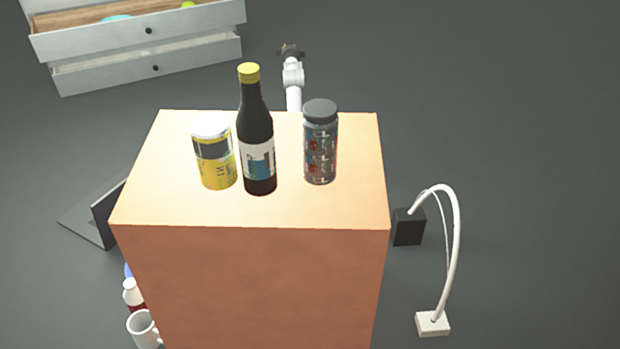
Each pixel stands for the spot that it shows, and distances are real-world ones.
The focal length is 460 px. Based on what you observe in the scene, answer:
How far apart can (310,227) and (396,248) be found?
2.486 ft

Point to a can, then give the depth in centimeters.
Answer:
(214, 151), 72.9 centimeters

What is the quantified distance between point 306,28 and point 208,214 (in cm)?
200.8

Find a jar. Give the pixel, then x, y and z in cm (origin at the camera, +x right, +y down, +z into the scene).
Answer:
(319, 141), at (1.6, -5.2, 72.6)

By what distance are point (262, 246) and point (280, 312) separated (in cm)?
21.1

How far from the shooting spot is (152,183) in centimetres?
80.8

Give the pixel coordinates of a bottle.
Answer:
(255, 135)

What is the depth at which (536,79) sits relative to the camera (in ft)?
7.068

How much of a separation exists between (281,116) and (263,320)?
42.1 cm

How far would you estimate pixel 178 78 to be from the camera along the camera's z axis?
216.7cm

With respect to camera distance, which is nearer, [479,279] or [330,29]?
[479,279]

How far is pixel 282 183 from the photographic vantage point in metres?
0.806

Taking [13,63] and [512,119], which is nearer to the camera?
[512,119]

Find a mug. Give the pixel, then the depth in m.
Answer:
[140, 325], 1.201 m

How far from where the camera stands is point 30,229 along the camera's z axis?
1486 millimetres

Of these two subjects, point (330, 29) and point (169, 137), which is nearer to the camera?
point (169, 137)

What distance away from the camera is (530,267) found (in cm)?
137.1

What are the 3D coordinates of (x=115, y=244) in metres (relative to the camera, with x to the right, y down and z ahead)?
(-0.610, 0.218, 1.432)

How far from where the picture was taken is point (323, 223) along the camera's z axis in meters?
0.738

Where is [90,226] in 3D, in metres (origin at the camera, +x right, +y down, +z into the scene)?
(-0.710, 0.169, 1.478)

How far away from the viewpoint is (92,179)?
1.659 meters
